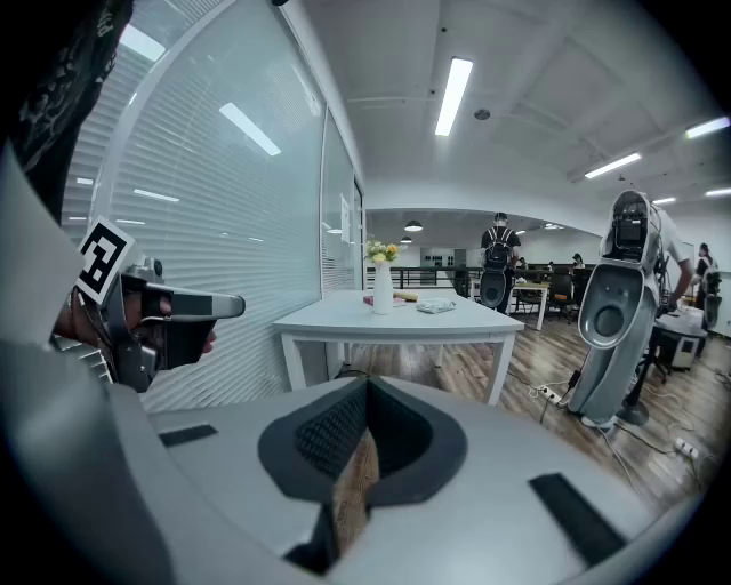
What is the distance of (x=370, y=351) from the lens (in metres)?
2.03

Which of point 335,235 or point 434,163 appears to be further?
point 434,163

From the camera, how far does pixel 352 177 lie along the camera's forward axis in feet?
6.90

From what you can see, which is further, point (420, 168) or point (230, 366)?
point (420, 168)

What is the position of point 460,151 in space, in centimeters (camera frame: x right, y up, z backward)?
(187.4, 287.4, -267.7)

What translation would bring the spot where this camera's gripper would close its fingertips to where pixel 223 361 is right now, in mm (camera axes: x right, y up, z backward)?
(-433, -156, -304)

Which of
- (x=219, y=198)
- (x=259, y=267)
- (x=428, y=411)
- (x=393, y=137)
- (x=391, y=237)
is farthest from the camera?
(x=391, y=237)

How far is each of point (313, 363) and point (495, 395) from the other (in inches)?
41.43

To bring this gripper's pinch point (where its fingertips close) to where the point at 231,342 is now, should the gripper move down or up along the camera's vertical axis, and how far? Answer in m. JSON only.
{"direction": "down", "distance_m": 0.105}

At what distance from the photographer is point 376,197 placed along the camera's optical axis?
312.7 cm

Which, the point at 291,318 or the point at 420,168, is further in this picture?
the point at 420,168

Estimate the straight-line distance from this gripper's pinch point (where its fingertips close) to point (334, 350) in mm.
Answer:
1480

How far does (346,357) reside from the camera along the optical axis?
1.75 metres

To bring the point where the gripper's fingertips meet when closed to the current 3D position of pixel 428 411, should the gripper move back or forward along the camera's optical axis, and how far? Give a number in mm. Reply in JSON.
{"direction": "back", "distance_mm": 42}

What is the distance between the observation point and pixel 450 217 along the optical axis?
4120 millimetres

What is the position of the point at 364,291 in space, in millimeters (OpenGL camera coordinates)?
(-32, 6, -1489)

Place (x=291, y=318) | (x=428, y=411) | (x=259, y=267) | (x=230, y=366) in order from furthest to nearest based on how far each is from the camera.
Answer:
(x=291, y=318)
(x=259, y=267)
(x=230, y=366)
(x=428, y=411)

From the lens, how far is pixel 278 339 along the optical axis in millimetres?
717

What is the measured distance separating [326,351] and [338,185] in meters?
1.53

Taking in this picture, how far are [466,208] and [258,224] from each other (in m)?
3.60

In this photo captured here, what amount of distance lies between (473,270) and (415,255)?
1722 millimetres

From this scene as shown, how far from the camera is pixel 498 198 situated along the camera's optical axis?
2.78 m

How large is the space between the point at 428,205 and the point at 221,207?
3.40m

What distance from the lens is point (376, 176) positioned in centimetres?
305.2

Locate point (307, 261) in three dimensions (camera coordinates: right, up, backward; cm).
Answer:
(-36.8, 19.1, -100.1)

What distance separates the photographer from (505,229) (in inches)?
73.11

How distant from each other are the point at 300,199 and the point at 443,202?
3.05m
